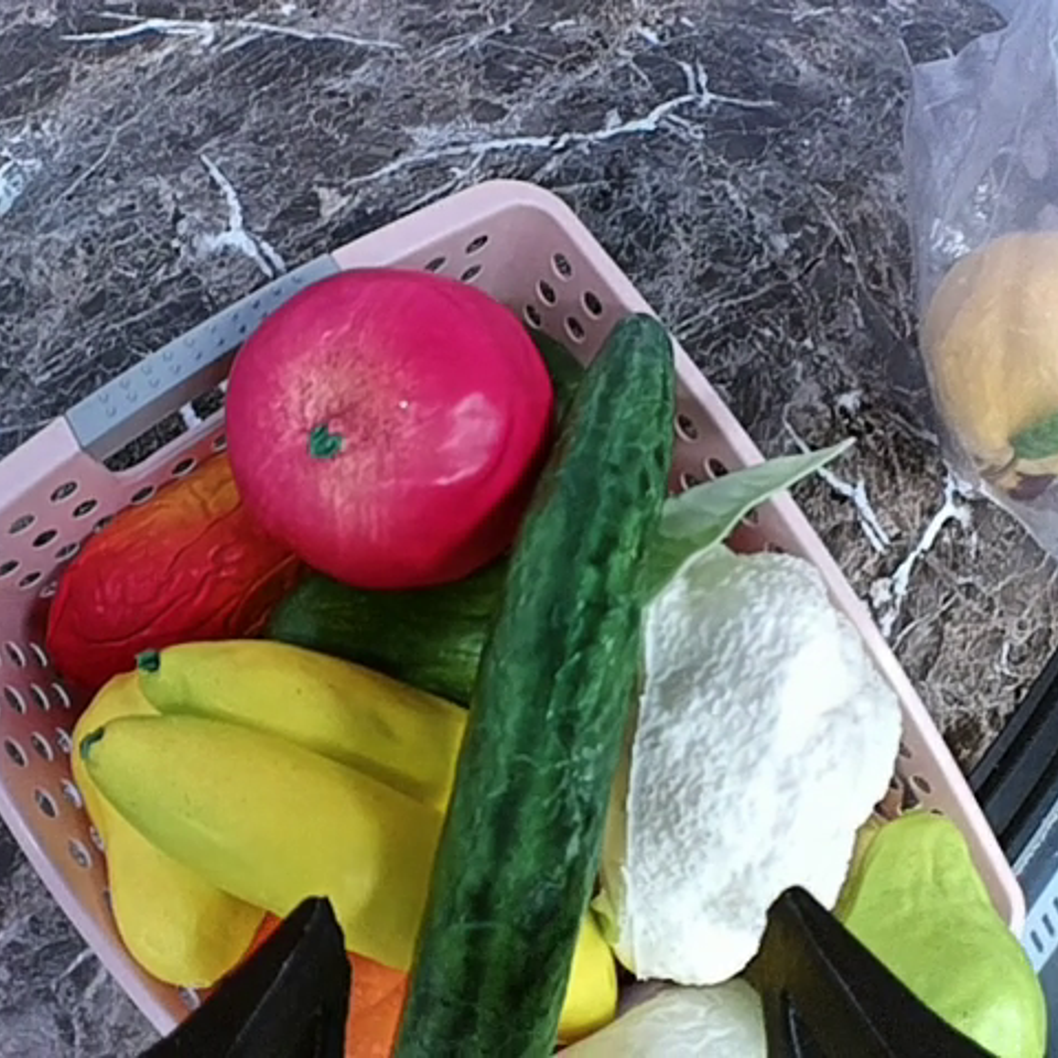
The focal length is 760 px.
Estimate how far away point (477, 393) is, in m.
0.145
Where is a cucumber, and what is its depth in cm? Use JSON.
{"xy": [554, 693], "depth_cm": 12.8}
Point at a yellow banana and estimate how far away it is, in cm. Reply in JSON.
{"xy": [333, 706], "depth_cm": 15.3}
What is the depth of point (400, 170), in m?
0.284
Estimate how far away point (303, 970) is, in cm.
7.7
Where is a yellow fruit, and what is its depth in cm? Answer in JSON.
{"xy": [1039, 329], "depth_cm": 18.1}
